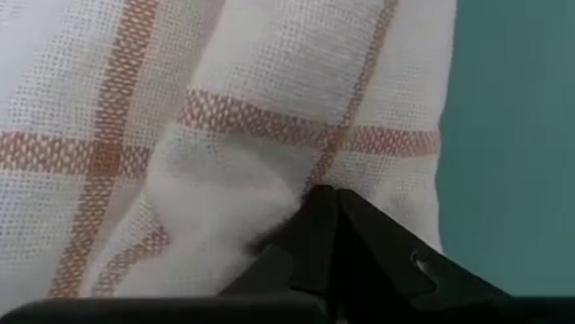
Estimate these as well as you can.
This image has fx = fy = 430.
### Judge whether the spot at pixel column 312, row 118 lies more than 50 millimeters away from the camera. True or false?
True.

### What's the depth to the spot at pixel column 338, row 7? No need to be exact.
96 millimeters, roughly.

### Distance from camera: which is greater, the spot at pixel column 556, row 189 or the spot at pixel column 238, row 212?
The spot at pixel column 556, row 189, by depth.

